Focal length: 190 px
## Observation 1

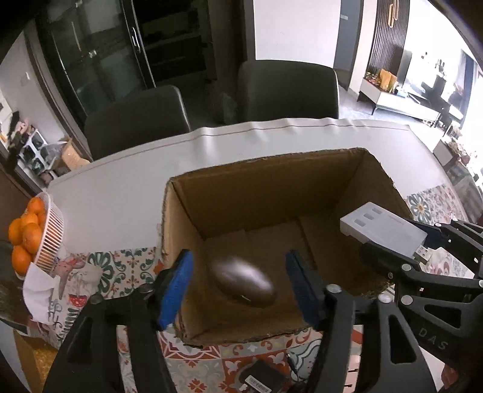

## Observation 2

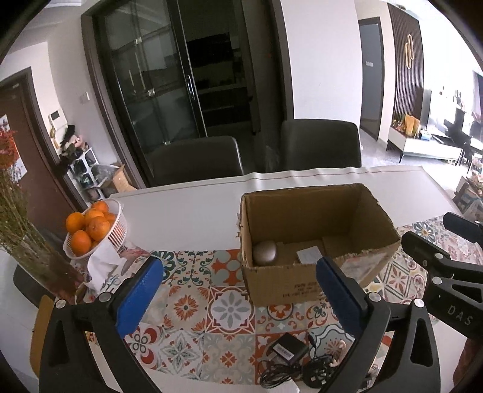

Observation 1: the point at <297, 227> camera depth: 29.0 cm
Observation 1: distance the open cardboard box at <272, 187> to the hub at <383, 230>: 12.9 cm
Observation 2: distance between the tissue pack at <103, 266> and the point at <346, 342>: 49.4 cm
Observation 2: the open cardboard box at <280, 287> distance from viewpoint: 24.1 cm
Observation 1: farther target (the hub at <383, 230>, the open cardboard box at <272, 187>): The open cardboard box
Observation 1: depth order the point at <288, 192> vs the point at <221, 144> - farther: The point at <221, 144>
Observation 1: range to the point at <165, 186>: 36.5 cm
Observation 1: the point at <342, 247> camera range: 26.1 cm
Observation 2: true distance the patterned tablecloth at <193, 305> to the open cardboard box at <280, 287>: 19.5 cm
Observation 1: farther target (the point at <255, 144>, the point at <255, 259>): The point at <255, 144>
